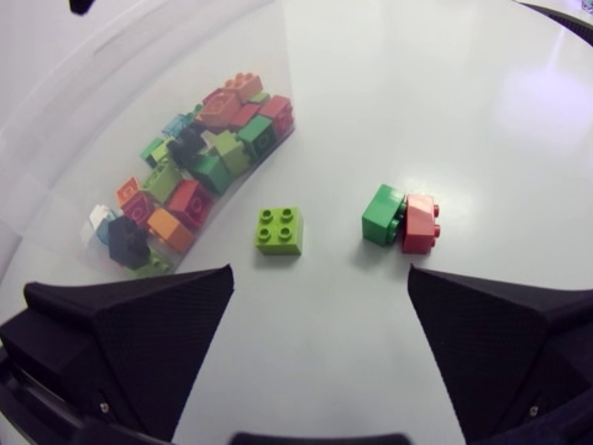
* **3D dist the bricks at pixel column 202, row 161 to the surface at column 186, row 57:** 8.2 cm
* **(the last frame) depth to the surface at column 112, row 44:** 9.4 cm
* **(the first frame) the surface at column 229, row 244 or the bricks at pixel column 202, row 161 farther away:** The surface at column 229, row 244
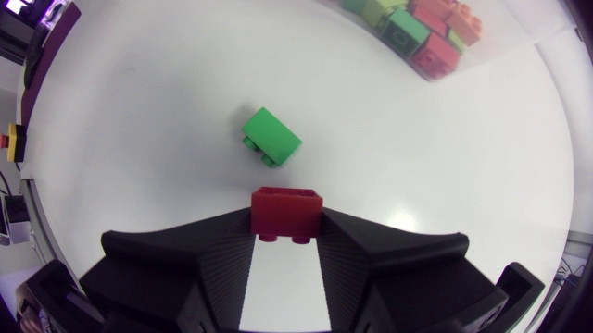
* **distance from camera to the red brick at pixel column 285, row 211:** 9.5 cm
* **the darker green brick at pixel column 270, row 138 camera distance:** 11.8 cm
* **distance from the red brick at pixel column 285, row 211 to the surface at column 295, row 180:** 5.3 cm
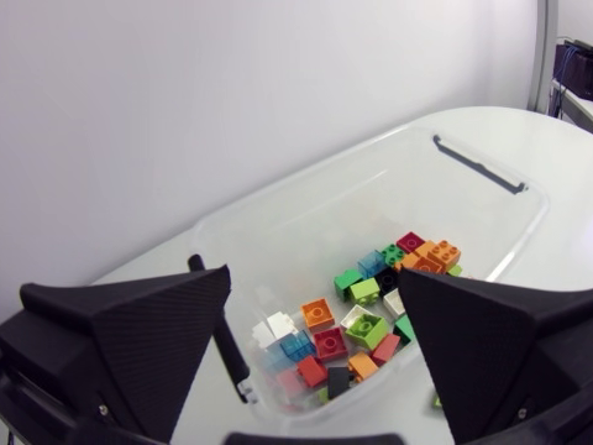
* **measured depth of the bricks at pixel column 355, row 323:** 28.9 cm
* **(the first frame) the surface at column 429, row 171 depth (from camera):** 22.4 cm
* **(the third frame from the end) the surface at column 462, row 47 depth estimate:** 31.6 cm
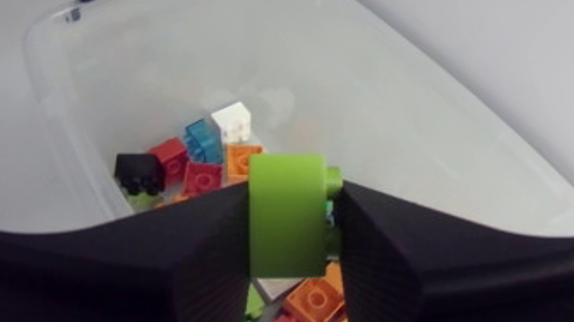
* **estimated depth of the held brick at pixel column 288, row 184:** 10.2 cm
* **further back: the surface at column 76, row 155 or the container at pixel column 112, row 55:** The container at pixel column 112, row 55
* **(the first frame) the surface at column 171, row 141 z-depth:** 17.0 cm
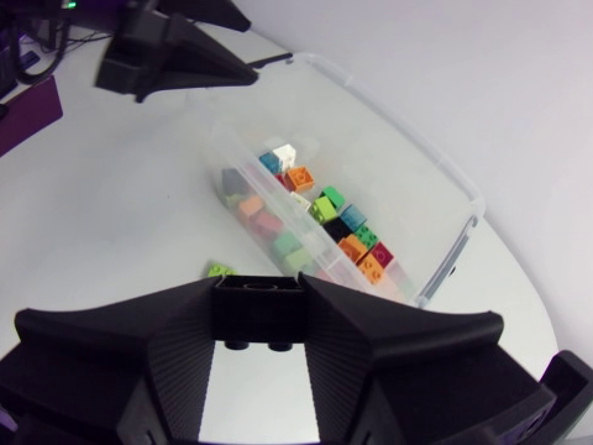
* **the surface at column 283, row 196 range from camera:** 19.4 cm
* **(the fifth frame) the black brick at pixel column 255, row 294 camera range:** 9.3 cm
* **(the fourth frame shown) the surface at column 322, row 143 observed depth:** 30.3 cm
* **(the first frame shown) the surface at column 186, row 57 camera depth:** 14.1 cm
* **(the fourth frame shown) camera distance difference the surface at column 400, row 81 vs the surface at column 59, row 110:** 6.4 cm
